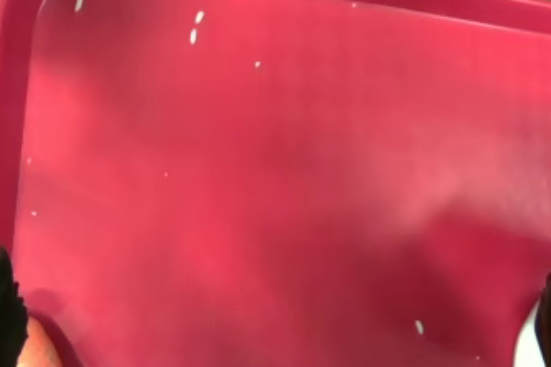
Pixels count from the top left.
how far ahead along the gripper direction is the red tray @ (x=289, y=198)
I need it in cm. Close to 13.0 centimeters.
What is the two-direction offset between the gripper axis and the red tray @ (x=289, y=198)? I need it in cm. The gripper should go 0.4 centimeters to the right and 7.0 centimeters down.
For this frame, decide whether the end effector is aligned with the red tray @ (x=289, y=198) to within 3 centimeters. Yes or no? No.
